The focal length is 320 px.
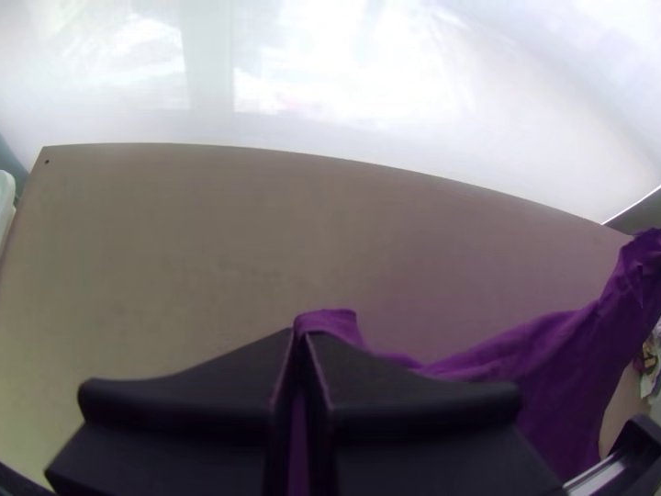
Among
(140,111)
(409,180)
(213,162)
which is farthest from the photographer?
(140,111)

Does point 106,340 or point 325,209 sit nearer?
point 106,340

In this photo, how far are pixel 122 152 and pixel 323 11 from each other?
13.51 inches

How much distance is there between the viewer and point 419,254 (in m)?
0.334

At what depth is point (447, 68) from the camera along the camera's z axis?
1.537 feet

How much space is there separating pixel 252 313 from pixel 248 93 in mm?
419

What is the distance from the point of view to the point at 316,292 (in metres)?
0.291

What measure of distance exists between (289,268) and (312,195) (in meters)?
0.085

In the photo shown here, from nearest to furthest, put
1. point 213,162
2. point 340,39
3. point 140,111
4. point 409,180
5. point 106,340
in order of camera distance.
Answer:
point 106,340 < point 213,162 < point 409,180 < point 340,39 < point 140,111

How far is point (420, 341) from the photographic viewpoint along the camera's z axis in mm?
298

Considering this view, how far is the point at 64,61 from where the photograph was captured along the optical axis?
1.110 ft

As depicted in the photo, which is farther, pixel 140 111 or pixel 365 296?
pixel 140 111

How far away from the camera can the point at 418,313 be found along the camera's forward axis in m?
0.308

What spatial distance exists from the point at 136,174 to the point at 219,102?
29.7cm

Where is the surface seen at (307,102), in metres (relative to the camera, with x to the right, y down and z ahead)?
(-0.038, -0.268, 0.539)

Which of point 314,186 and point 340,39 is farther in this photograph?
point 340,39

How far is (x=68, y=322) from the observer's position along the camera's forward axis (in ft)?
0.716

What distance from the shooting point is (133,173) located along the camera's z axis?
11.39 inches

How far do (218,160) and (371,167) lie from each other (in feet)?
0.568

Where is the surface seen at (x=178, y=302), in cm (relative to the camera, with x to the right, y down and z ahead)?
(-13.5, 4.9, 25.6)

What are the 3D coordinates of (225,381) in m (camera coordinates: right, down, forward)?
(-0.019, 0.025, 0.054)

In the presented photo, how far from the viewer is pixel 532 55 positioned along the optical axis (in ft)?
1.363

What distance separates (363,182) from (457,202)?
0.128m
